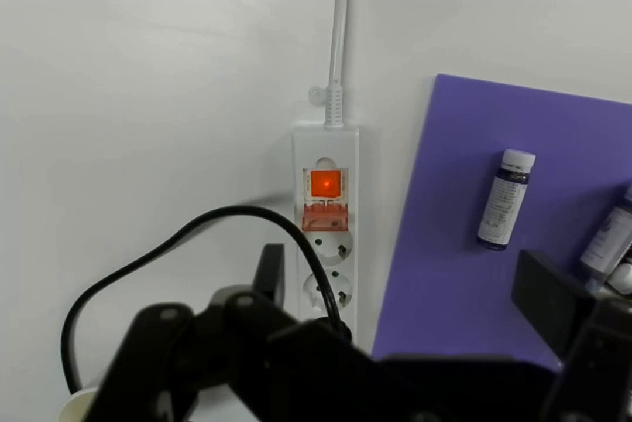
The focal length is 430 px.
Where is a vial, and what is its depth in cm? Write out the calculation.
Position in the image: (512, 174)
Edges: (490, 248), (520, 151)
Apparent size = sqrt((520 - 490)**2 + (248 - 151)**2) = 102 px
Physical size ~ 7.9 cm
Distance from the camera = focal length * physical size / apparent size = 430 * 7.9 / 102 = 33.3 cm
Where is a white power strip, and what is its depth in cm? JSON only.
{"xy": [325, 148], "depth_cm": 30.6}
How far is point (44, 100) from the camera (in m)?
0.340
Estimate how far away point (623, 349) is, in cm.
9.1
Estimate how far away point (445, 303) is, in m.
0.387
